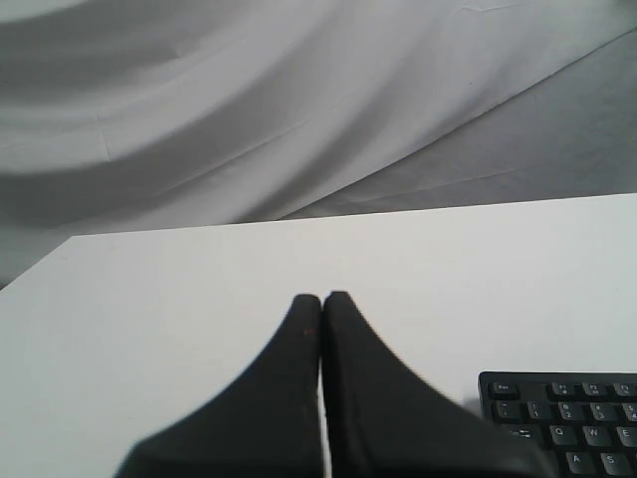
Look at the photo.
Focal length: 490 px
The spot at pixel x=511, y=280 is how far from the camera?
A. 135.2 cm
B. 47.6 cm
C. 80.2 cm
B
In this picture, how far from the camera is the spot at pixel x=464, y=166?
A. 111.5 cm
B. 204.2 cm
A
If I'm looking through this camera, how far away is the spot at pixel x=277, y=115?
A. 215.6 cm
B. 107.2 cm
B
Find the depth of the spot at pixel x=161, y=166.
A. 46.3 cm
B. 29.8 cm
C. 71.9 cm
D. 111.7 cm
D
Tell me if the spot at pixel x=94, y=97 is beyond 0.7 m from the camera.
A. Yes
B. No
A
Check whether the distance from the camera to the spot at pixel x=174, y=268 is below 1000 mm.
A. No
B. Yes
B
